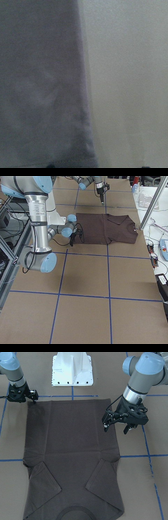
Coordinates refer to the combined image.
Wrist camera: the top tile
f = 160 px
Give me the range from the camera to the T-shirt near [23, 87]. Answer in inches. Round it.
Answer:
5 inches
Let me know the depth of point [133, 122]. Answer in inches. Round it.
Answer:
6 inches
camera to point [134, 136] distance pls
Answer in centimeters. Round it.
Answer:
14 centimeters
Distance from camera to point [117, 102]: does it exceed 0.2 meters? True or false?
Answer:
false
